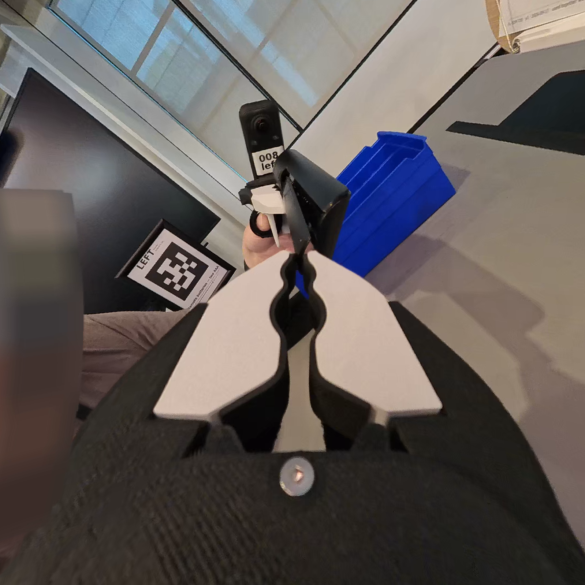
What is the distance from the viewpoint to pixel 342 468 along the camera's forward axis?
0.05 m

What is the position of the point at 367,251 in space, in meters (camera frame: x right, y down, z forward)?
(0.123, -0.068, 0.467)

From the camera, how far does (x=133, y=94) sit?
2445 millimetres

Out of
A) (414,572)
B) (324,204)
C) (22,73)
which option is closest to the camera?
(414,572)

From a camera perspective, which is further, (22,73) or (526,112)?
(22,73)

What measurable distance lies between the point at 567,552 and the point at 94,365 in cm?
52.1

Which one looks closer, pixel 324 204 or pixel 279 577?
pixel 279 577

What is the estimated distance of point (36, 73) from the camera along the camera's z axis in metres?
1.20

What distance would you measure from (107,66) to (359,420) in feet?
10.92

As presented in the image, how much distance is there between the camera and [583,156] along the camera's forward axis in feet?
0.97

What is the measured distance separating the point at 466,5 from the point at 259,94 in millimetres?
1784

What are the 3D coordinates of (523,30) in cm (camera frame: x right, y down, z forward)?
(21.4, -24.2, 24.5)

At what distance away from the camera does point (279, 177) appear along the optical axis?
0.872ft

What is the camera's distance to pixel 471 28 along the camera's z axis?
217.4cm

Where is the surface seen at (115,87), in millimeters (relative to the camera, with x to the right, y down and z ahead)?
(-1487, -1742, 2417)

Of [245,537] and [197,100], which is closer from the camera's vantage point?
[245,537]

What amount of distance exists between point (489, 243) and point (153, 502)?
388 mm

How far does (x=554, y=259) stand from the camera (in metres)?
0.26

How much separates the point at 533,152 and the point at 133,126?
2.80 meters

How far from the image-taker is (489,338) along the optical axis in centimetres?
27.3

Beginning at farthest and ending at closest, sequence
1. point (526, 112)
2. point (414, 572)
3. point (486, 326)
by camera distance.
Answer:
point (526, 112), point (486, 326), point (414, 572)

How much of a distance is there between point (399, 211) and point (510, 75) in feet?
1.18

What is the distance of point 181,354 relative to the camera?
81 mm
